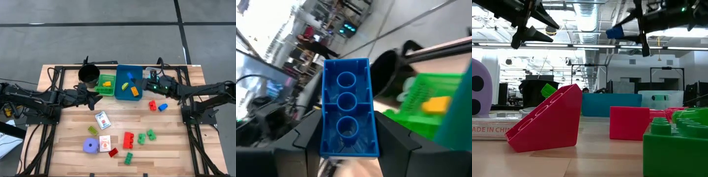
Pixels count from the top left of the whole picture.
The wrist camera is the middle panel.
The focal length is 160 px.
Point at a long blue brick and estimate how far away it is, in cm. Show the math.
Position in the image: (346, 112)
Edges: (321, 108), (373, 107)
Apparent size = sqrt((373 - 321)^2 + (108 - 107)^2) = 52 px
Real size ≈ 3.1 cm
Distance = focal length * real size / apparent size = 160 * 3.1 / 52 = 9.5 cm
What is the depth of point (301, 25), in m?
4.50
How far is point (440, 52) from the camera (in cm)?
39.7
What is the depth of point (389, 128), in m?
0.08
